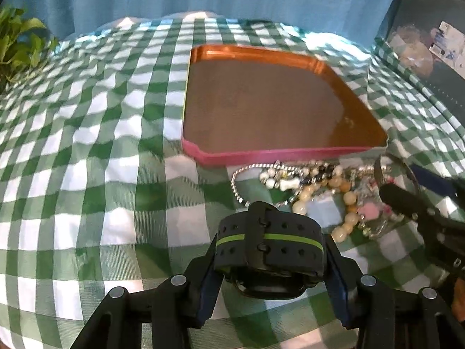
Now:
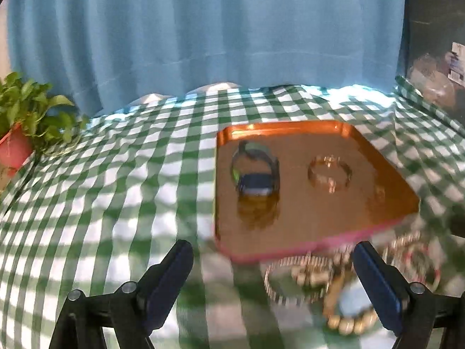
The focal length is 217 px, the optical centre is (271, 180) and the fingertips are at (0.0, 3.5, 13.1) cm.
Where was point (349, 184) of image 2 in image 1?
[318, 111]
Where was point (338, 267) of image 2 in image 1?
[307, 178]
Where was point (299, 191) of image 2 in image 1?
[269, 108]
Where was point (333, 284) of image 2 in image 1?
[302, 192]
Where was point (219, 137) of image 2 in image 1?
[193, 54]
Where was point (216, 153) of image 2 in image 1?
[189, 68]
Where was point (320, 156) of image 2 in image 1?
[291, 83]
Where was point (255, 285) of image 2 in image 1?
[221, 185]
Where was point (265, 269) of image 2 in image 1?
[232, 171]
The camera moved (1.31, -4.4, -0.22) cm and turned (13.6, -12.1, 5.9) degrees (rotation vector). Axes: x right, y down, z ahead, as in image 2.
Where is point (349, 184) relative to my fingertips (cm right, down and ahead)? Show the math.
In image 1: (318, 111)
Lens distortion: too large to triangulate
Estimated depth ≈ 28.2 cm
Right of the camera ≈ 10.5 cm
Down from the camera ≈ 0.6 cm
From the fingertips = (right, down, depth) − fingertips = (10.5, 0.6, 28.2) − (0.0, 3.5, 13.1) = (10.5, -2.9, 15.1) cm
Is that point where the fingertips would close? no
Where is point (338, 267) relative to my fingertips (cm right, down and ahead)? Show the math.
In image 1: (307, 178)
Lens distortion: too large to triangulate
Estimated depth ≈ 18.5 cm
Right of the camera ≈ 6.2 cm
Down from the camera ≈ 8.1 cm
From the fingertips = (right, down, depth) − fingertips = (6.2, 8.1, 18.5) − (0.0, 3.5, 13.1) = (6.2, 4.6, 5.4) cm
Is that point where the fingertips would close? no
